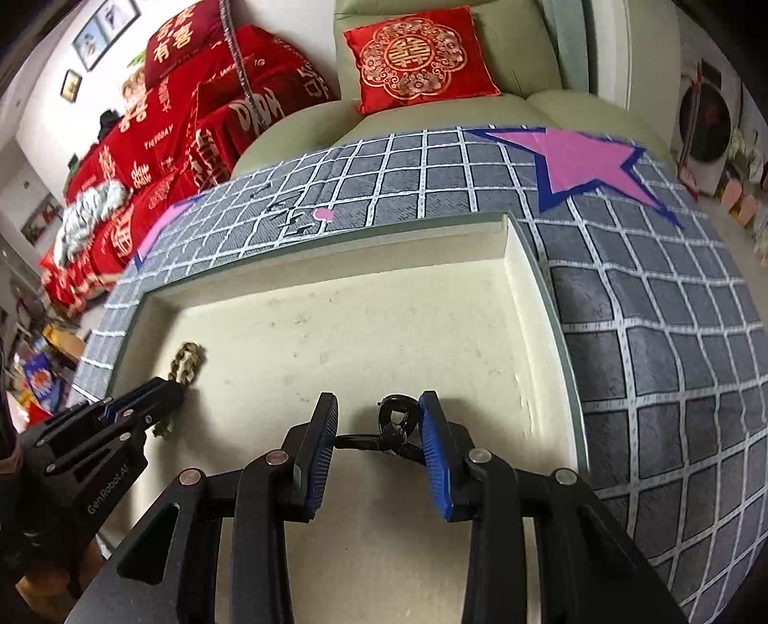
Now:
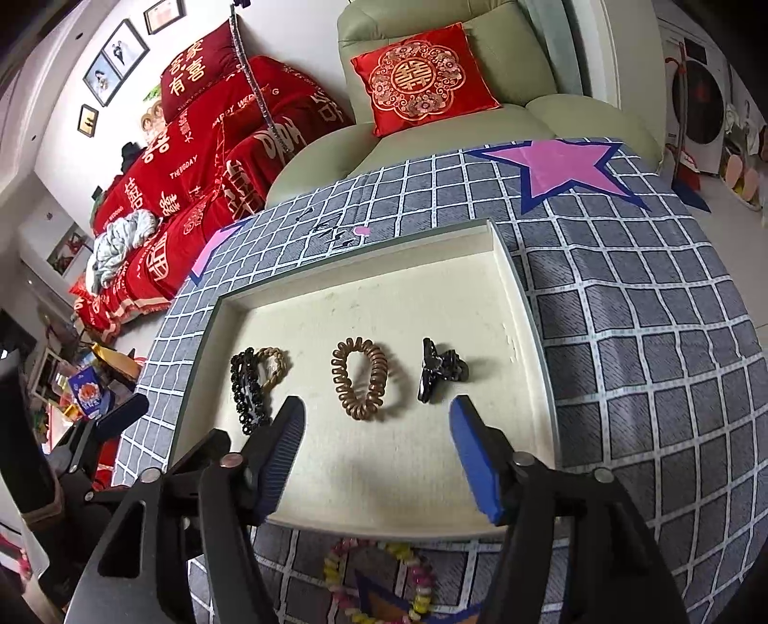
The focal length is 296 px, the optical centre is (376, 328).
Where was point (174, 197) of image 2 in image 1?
[146, 168]
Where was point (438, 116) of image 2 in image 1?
[432, 98]
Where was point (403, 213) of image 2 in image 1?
[380, 195]
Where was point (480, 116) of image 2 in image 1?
[479, 101]
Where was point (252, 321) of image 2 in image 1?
[181, 326]
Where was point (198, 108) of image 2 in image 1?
[180, 76]
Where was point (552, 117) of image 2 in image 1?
[559, 112]
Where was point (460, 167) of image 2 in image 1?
[457, 146]
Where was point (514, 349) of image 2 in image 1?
[530, 417]
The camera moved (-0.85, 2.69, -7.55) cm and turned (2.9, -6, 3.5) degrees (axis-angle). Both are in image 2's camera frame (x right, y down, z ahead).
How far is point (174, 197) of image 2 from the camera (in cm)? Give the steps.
In image 1: (146, 168)
Lens distortion: too large to triangulate
Depth ≈ 144.2 cm
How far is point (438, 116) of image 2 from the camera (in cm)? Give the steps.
In image 1: (432, 98)
Lens distortion: too large to triangulate
Depth ≈ 69.9 cm
